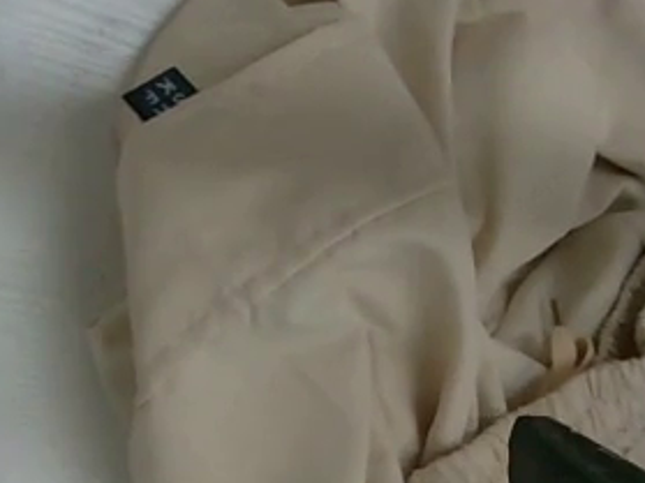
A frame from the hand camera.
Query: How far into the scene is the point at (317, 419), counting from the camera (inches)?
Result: The camera is 11.7 in from the point at (317, 419).
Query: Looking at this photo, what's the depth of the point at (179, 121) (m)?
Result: Somewhere near 0.292 m.
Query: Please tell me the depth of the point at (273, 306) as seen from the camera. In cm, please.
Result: Around 28.3 cm.
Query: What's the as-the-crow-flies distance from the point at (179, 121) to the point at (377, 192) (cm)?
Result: About 6.7 cm, straight-line.
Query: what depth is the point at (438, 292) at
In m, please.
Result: I'd estimate 0.305 m.
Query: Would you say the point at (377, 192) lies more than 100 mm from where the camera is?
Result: yep
